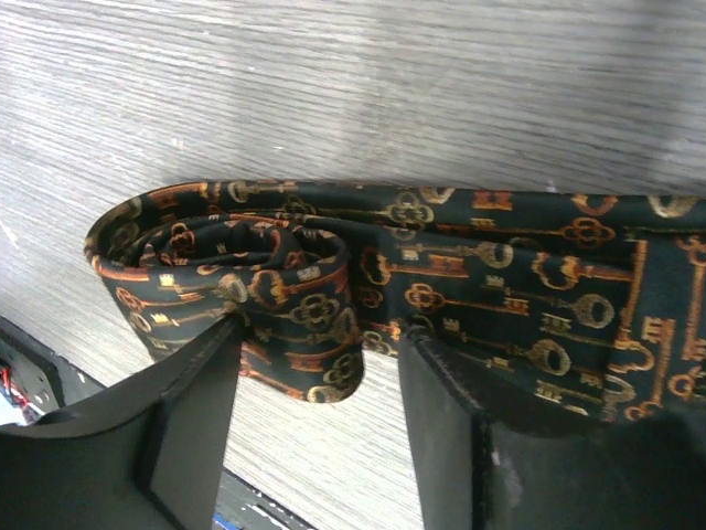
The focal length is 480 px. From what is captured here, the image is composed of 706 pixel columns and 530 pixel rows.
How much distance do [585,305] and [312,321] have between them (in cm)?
6.6

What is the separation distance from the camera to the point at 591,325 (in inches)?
4.28

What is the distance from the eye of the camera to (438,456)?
0.098 meters

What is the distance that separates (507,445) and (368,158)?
8.6 centimetres

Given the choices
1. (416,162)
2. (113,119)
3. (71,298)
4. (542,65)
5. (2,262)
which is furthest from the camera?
(2,262)

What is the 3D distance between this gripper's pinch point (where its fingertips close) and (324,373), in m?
0.015

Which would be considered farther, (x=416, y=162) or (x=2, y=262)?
(x=2, y=262)

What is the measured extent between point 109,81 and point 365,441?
0.544ft

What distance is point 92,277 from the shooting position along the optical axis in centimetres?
24.4

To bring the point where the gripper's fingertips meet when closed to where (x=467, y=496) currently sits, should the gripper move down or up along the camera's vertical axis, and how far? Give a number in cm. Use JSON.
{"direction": "down", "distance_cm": 1.8}

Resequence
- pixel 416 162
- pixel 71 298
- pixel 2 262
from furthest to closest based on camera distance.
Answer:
1. pixel 2 262
2. pixel 71 298
3. pixel 416 162

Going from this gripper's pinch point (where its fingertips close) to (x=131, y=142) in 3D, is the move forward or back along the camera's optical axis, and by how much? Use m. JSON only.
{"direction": "forward", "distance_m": 0.028}

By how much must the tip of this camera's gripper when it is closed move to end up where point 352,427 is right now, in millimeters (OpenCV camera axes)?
(11, 45, 41)

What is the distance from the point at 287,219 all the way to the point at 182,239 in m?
0.035

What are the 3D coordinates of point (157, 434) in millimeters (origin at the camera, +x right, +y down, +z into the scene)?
(-32, 27, 75)

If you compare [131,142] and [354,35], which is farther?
[131,142]

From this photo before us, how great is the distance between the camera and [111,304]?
0.248 m

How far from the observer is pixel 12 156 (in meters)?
0.228

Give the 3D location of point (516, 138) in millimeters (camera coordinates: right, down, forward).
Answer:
(36, -28, 108)

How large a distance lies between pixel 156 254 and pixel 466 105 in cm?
10.1

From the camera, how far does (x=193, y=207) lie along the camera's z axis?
0.157m

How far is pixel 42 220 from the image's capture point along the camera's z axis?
0.244 metres

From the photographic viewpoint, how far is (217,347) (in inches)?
4.56

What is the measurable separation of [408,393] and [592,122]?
7.9 cm

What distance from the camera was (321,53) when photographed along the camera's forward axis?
122 mm

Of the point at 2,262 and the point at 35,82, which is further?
the point at 2,262

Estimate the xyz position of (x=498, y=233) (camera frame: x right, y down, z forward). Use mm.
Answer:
(34, -7, 115)
